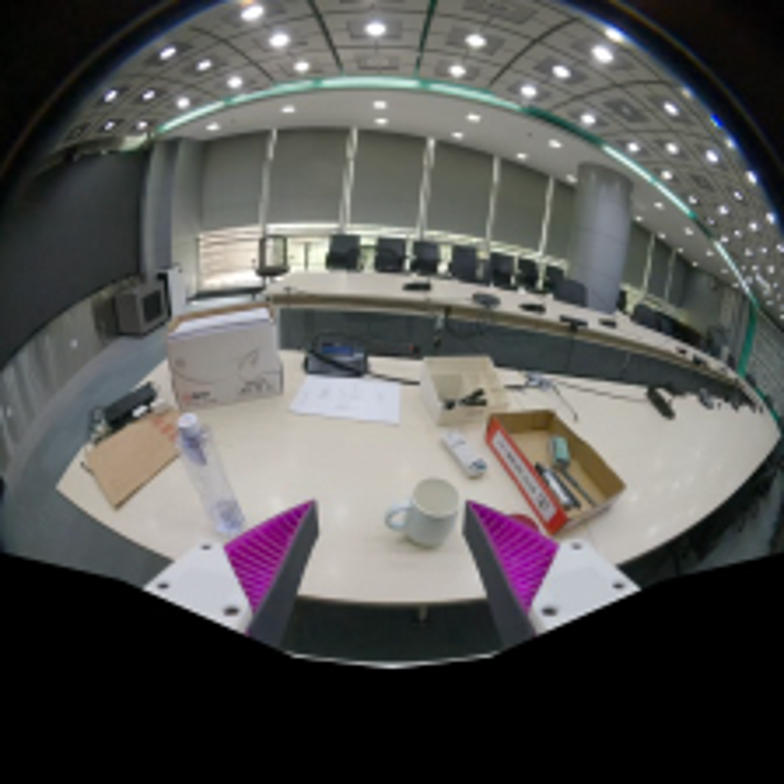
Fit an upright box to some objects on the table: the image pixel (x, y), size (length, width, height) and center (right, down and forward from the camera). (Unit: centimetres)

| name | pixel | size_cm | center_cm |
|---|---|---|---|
| clear plastic bottle | [197, 449] | [6.1, 4.2, 23.6] | [-27.3, 15.0, 39.3] |
| white ceramic mug | [428, 512] | [11.4, 8.2, 10.2] | [4.8, 20.7, 48.4] |

